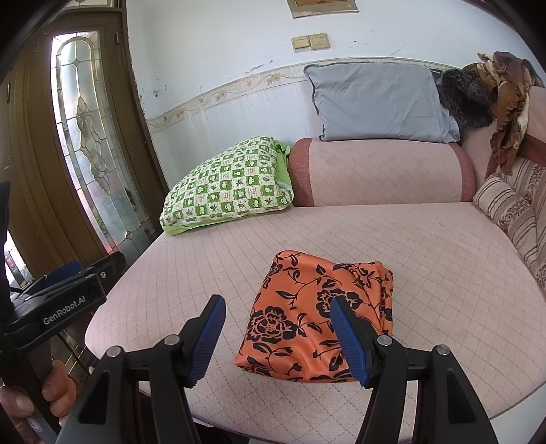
**Question:** Compute the depth of the spot at (225,121) in camera coordinates.
**Answer:** about 1.048 m

**Question:** Find which of the folded orange garment and the spot at (317,216) lies farther from the camera.
**Answer:** the spot at (317,216)

**Question:** Find the real distance, not the image one, between the spot at (215,125) and the spot at (152,252).
**Answer:** about 0.763 m

**Question:** Locate the sofa with one point.
**Answer:** (427,247)

